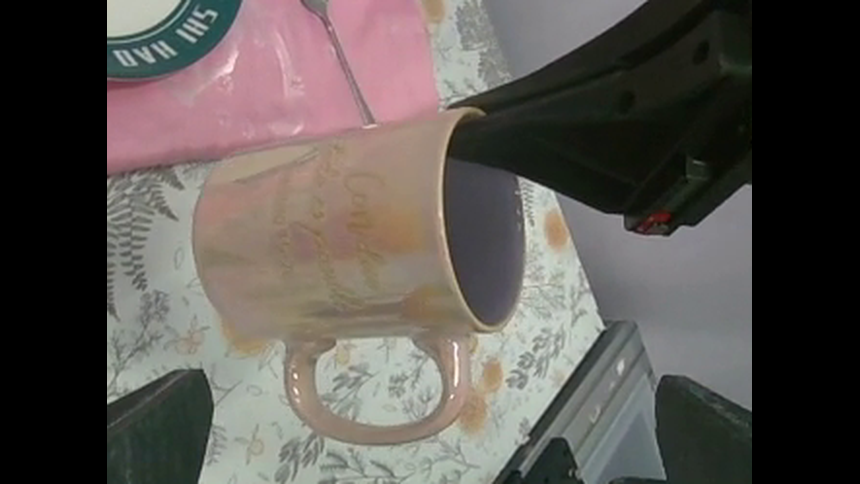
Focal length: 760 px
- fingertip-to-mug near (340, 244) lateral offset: left by 3.4 centimetres
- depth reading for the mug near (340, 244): 27.7 centimetres
